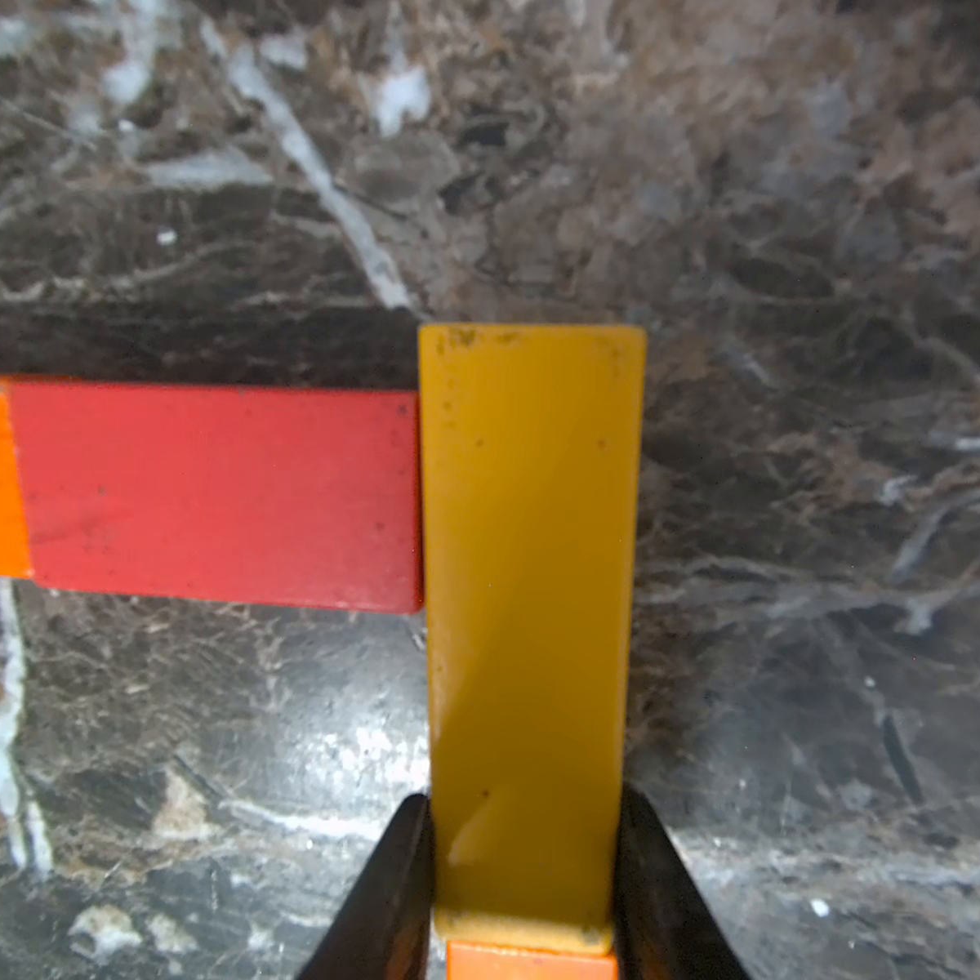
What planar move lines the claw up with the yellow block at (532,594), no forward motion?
1mm to the right, then 43mm up
